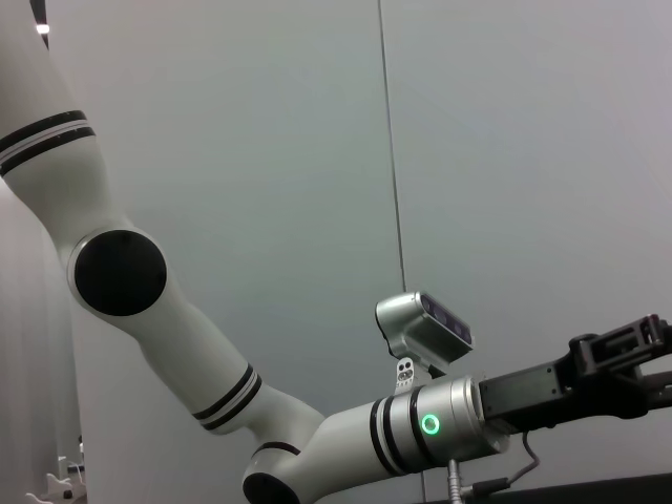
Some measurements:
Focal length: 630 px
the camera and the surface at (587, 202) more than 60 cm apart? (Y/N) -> Y
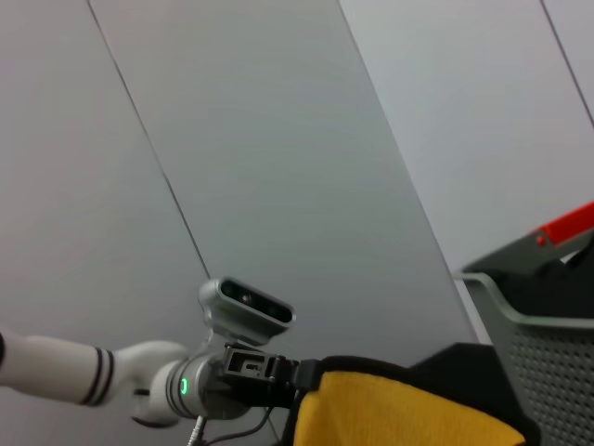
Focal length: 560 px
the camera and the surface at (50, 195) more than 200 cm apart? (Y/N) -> N
